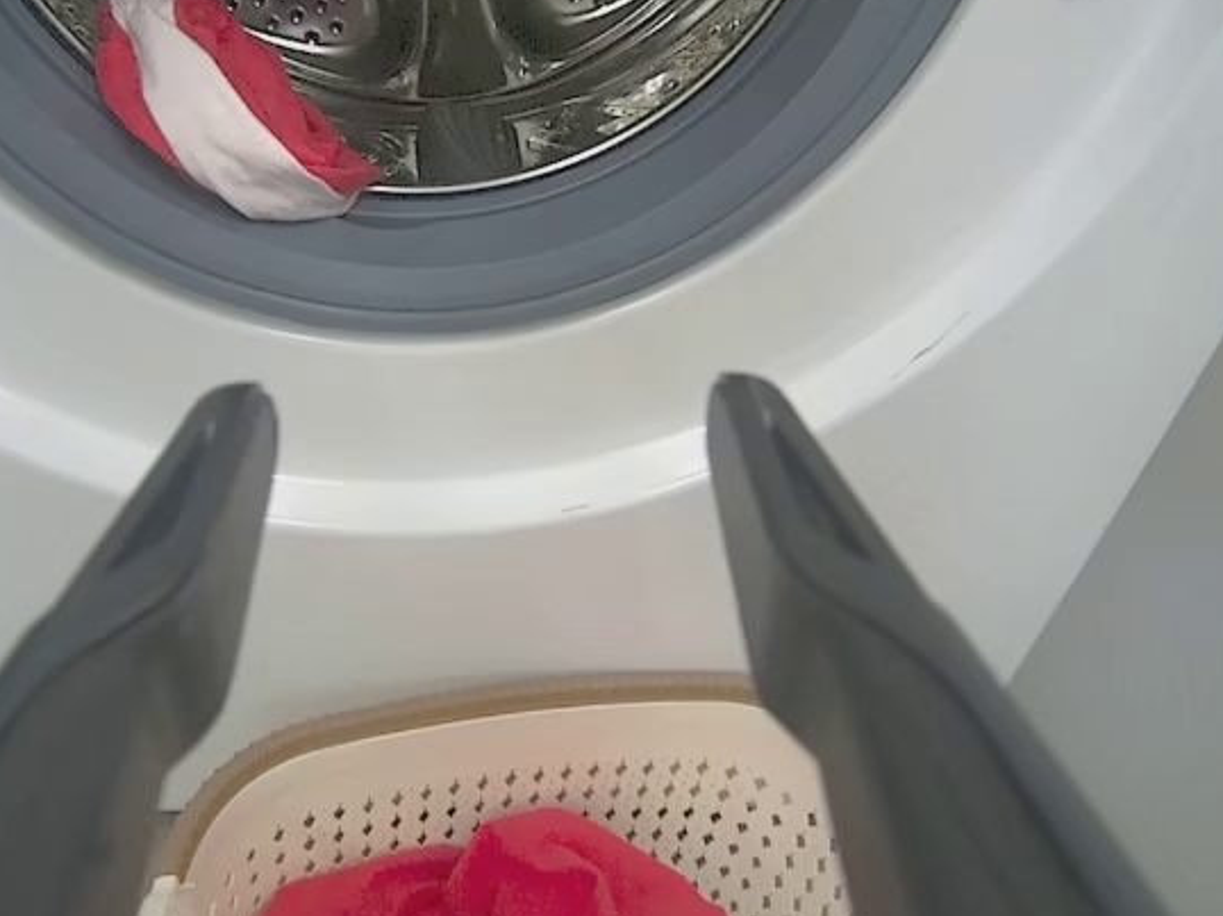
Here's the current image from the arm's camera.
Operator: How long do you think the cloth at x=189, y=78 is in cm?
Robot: 11.1
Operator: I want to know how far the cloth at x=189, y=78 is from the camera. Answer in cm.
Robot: 37.5
